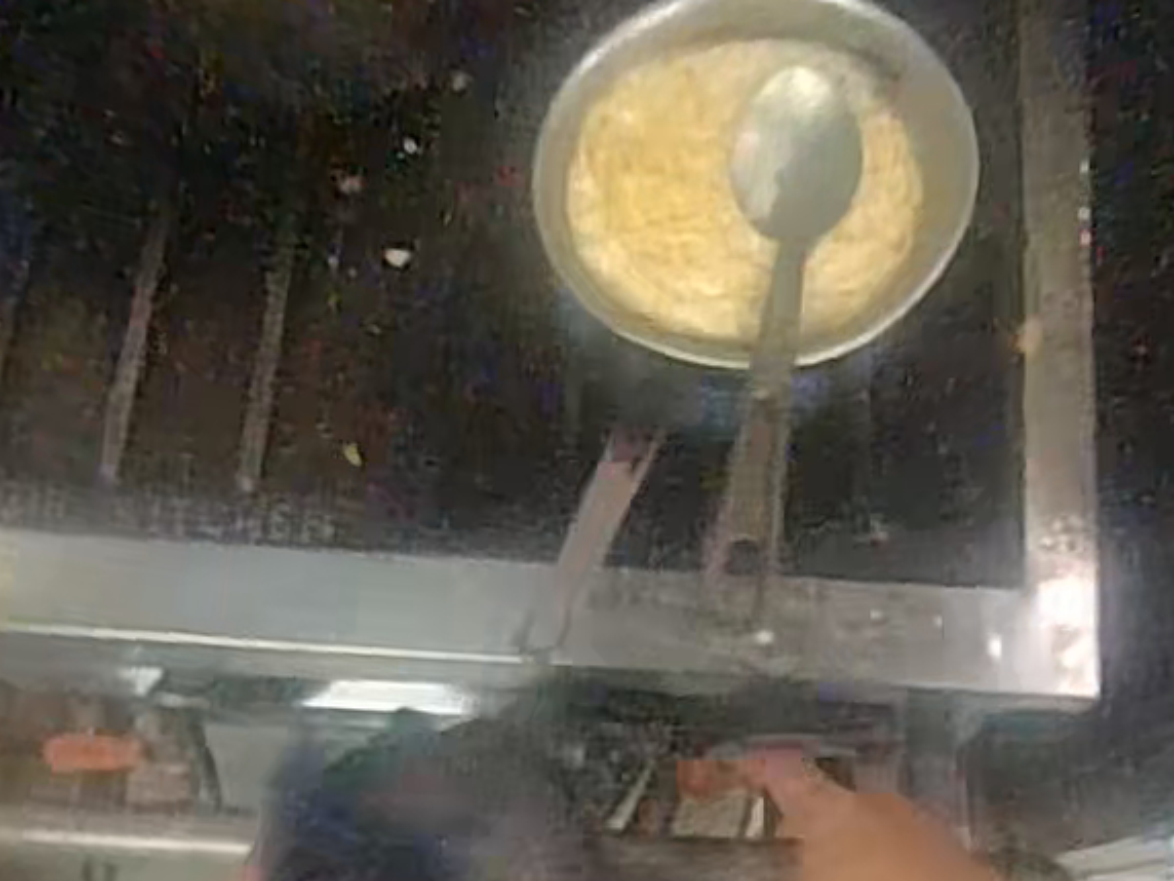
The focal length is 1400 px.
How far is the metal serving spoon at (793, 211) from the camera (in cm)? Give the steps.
Opposite edges: (793, 67), (760, 610)
Physical size across the view ≈ 25.5 cm
Apparent size = √((793 − 760)² + (610 − 67)²) = 544 px
Distance from the camera = focal length × physical size / apparent size = 1400 × 25.5 / 544 = 65.6 cm
